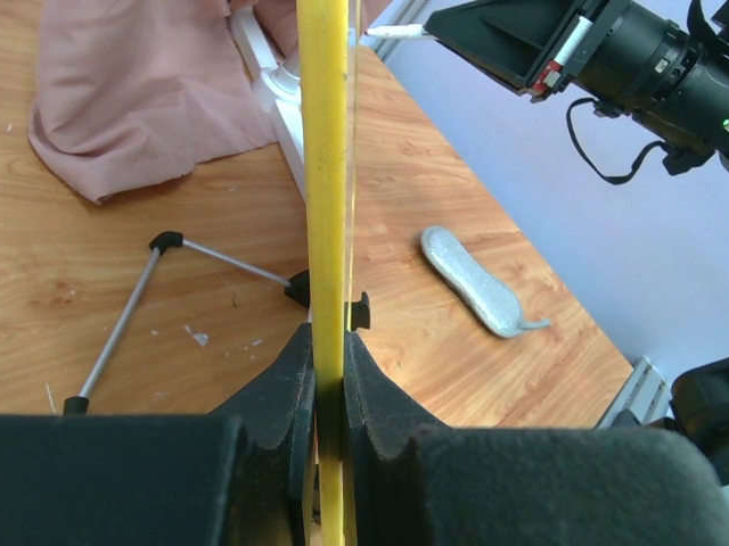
Length of the straight line joining the spot at pixel (198, 181) and the spot at pixel (38, 281), in mm? No need to be exact. Reply in plain English. Answer: Somewhere around 163 mm.
For this image, is the spot at pixel (144, 137) less than 200 mm away from the camera? Answer: no
Please tell me the depth of the spot at pixel (557, 250) as seen from the camera. (Unit: mm) No need to be exact. Reply in plain English. Answer: It's roughly 836 mm from the lens.
What's the camera depth reading for the spot at pixel (155, 345), in mm? No need to be exact. Reply in plain English. Answer: Estimated at 284 mm.
What is the range offset of the spot at pixel (198, 181) behind the spot at pixel (38, 281), in mm? No need to be exact. Reply in plain English. Answer: Around 135 mm deeper.
Is the spot at pixel (600, 71) or the spot at pixel (195, 133) the nearer one? Reply in plain English. Answer: Looks like the spot at pixel (600, 71).
Distance, the spot at pixel (155, 345) to the spot at pixel (600, 71), in mm? No need to be exact. Reply in plain English. Answer: Roughly 328 mm.
